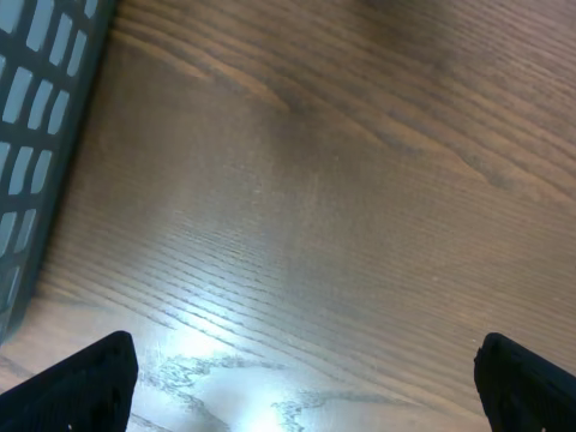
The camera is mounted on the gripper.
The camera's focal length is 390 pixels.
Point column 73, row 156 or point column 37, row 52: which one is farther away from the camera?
point column 73, row 156
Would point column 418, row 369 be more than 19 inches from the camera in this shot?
no
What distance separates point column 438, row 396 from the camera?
around 11.9 inches
